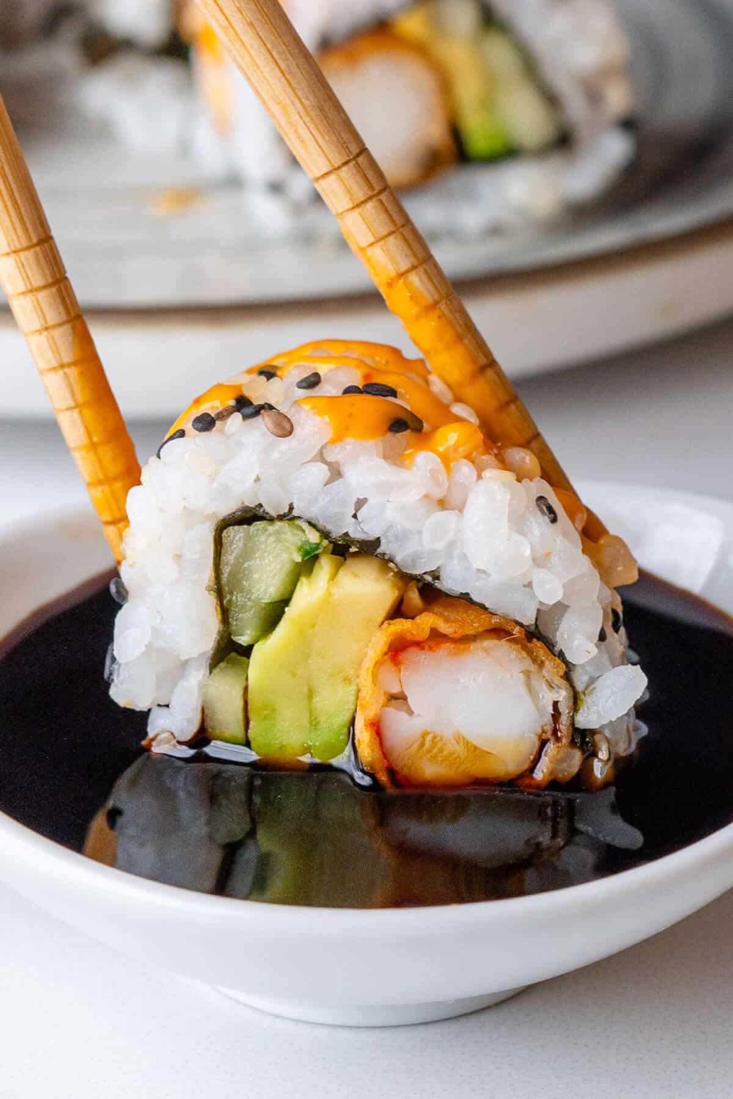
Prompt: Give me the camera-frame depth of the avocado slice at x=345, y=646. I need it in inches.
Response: 7.7 in.

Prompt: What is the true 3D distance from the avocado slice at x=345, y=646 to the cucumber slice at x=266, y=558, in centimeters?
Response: 1.1 cm.

